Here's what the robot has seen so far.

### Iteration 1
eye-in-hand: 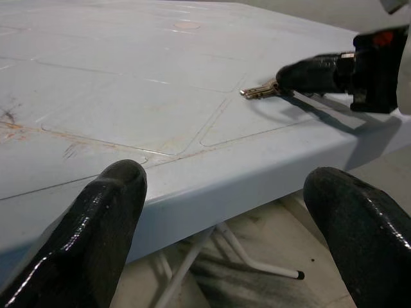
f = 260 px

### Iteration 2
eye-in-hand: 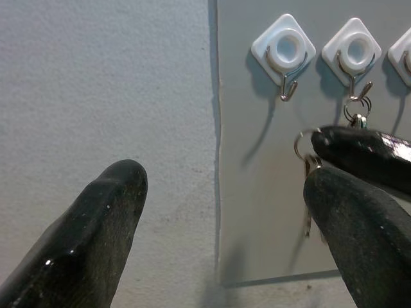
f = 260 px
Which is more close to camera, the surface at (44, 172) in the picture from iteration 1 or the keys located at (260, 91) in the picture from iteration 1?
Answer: I'd say the surface at (44, 172) in the picture from iteration 1.
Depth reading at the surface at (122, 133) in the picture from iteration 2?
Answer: The camera is 19.5 cm from the surface at (122, 133) in the picture from iteration 2.
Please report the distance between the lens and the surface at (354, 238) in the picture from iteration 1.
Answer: Somewhere near 7.3 cm.
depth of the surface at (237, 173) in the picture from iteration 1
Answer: It's roughly 15.7 cm from the lens.
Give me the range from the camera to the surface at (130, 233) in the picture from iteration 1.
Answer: It's about 8.6 cm away.
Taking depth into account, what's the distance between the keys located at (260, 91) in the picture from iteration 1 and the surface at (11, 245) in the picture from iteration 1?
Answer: It's about 22.0 cm.
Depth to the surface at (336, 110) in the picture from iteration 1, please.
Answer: 24.2 cm from the camera.
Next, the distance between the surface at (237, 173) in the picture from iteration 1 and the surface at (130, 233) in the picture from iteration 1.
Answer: Close to 8.5 cm.
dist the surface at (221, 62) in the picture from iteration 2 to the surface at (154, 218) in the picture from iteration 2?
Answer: Best guess: 13.6 cm.
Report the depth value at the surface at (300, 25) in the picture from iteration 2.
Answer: Approximately 19.8 cm.
